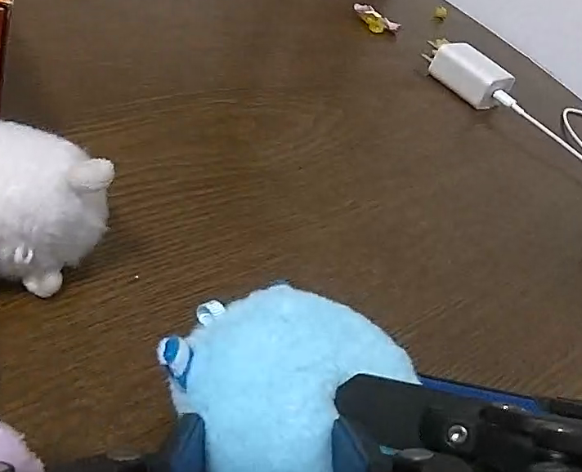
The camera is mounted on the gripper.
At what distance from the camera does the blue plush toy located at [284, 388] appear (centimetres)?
About 15.3 cm.
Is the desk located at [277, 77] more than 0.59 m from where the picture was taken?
Nope.
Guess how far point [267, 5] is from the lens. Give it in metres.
About 0.461 m.
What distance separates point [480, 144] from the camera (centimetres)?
About 40.2 cm.
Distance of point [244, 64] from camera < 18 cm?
Nope.
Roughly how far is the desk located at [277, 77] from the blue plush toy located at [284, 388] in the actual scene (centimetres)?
About 25.7 cm.
